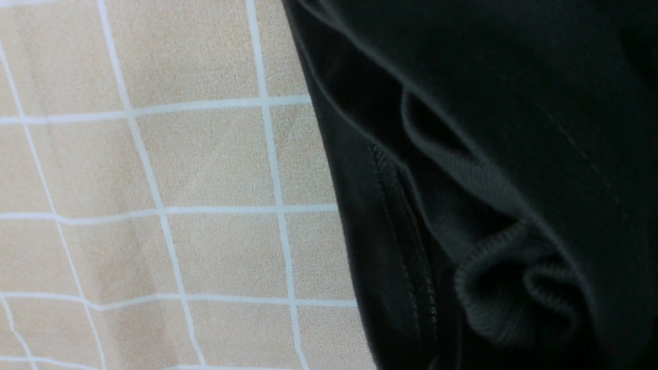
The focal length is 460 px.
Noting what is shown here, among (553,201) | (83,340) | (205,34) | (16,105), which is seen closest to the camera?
(553,201)

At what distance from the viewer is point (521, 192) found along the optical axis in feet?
0.295

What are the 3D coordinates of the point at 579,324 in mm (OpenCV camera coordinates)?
(49, 27, 93)

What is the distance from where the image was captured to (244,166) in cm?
16.5

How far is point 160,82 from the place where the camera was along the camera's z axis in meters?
0.158

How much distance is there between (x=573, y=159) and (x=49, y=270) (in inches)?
8.18

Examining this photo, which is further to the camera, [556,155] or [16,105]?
[16,105]

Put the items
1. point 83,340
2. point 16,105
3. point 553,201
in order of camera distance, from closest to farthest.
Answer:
point 553,201 → point 16,105 → point 83,340

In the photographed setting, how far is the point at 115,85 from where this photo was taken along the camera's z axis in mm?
162

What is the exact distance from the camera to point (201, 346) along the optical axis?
204 millimetres

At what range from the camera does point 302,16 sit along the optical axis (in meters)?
0.132

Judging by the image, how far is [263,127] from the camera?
158mm

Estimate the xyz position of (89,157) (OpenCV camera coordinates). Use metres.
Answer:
(-0.091, -0.013, 0.176)

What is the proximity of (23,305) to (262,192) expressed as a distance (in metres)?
0.137

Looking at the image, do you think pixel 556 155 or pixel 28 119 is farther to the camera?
pixel 28 119

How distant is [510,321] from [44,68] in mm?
169

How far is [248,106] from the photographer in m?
0.156

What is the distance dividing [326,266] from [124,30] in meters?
0.107

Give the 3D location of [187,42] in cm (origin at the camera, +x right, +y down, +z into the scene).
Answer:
(-4.6, -4.8, 15.1)

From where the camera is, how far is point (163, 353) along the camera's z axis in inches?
8.29

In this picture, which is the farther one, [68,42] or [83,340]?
[83,340]

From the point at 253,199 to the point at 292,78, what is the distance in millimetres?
47

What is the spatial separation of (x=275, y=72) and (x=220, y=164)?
1.58 inches
